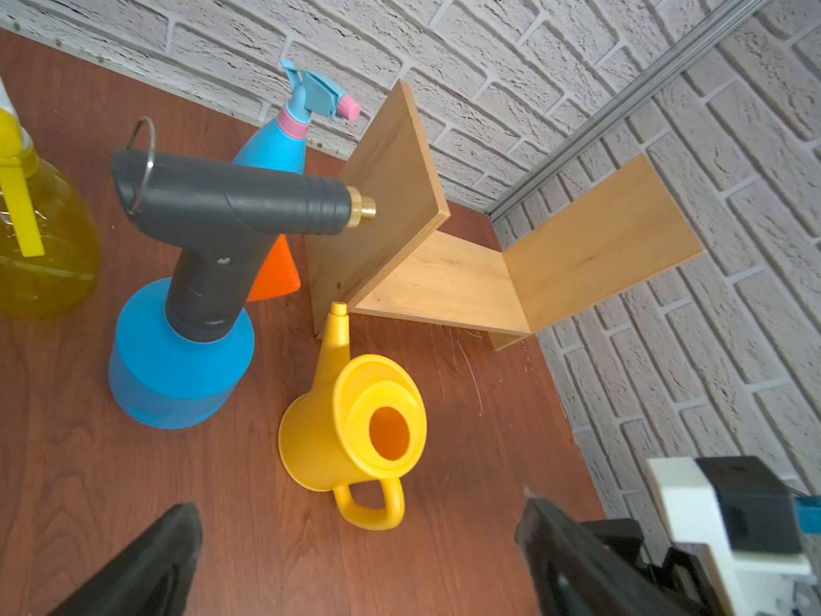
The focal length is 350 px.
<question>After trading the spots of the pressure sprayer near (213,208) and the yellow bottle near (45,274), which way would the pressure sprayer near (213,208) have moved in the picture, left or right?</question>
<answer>left</answer>
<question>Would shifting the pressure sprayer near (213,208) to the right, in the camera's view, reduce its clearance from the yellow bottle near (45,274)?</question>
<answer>no</answer>
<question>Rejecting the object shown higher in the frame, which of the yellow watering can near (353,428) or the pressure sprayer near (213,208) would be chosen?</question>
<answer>the yellow watering can</answer>
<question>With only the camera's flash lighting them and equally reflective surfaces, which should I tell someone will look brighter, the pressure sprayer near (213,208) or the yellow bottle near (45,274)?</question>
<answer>the pressure sprayer</answer>
